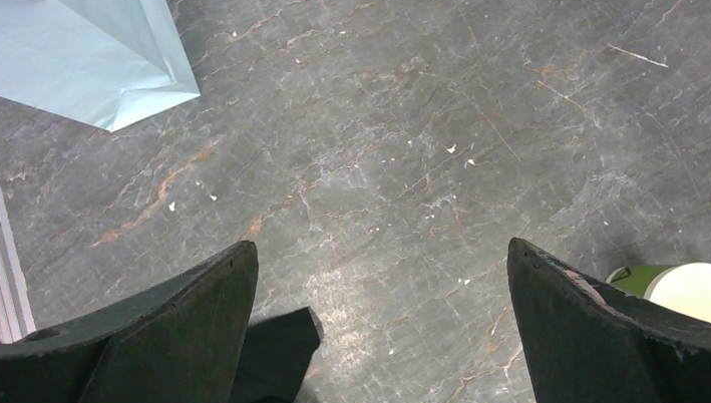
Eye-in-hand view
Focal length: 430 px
Guess how far the surface at column 28, row 292 is from the lens.
50.8 centimeters
Guess how far the surface at column 373, row 143 is from the lens.
47.7 centimeters
Guess how far the surface at column 73, row 178 is from the lens.
50.9 centimeters
